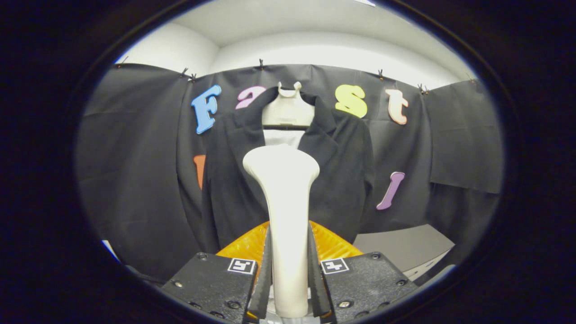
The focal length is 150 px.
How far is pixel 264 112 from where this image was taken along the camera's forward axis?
0.316 meters

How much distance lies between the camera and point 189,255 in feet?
2.404

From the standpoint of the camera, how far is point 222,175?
291 mm

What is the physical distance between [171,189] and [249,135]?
0.854 m

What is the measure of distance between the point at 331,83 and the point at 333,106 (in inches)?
6.93

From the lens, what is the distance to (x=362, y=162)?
0.967ft

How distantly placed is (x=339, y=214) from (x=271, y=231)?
211 millimetres

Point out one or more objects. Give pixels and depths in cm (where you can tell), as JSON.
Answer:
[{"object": "jacket", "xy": [342, 171], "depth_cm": 29.1}, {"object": "white hanger", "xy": [288, 110]}, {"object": "steamer", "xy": [285, 212], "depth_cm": 12.3}]

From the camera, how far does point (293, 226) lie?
0.382ft

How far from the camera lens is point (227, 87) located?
735mm

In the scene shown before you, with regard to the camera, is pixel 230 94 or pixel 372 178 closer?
pixel 372 178

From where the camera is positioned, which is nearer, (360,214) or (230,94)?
(360,214)

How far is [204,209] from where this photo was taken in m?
0.330

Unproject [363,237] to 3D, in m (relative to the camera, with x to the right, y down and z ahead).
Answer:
(0.309, 0.341, 0.505)

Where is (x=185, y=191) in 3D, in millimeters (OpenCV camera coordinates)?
(-707, 180, 792)

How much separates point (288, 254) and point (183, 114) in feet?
3.597

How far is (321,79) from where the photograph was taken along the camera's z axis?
68.4 cm

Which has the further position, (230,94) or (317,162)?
(230,94)
